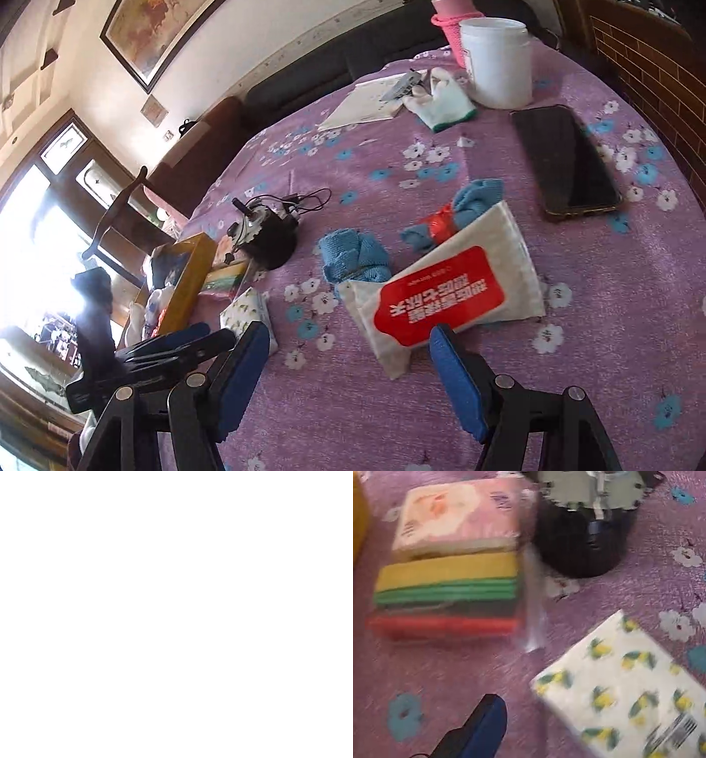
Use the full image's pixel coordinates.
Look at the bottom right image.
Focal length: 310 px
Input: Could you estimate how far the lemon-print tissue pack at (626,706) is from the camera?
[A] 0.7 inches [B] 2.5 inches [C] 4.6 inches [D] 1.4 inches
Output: C
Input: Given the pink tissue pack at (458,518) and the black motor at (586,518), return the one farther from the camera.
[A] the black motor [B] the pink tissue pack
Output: B
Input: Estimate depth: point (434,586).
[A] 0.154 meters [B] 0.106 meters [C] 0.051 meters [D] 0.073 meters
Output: A
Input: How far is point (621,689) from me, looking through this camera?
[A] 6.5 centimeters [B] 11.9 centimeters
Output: B
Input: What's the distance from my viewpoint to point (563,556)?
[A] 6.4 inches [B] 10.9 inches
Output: A
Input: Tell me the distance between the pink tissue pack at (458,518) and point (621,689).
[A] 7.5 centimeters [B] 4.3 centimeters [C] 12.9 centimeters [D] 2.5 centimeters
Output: C
